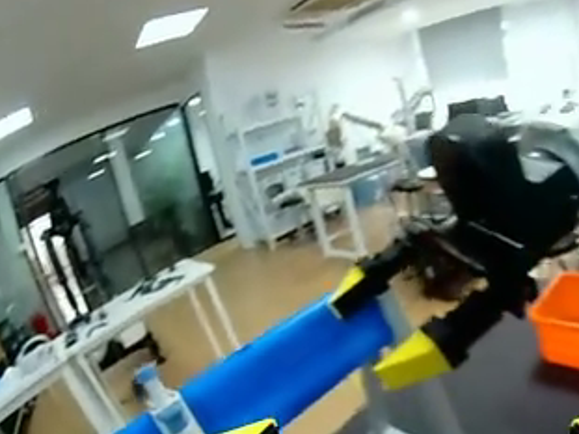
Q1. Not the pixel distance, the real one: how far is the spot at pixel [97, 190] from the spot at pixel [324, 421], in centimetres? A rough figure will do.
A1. about 484 cm

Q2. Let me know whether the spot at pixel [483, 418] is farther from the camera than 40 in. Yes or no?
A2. no

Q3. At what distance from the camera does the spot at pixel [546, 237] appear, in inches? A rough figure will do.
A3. about 9 in

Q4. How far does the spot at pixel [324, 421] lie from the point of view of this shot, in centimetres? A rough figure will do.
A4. about 159 cm

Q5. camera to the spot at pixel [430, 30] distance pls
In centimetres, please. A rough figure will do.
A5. about 565 cm

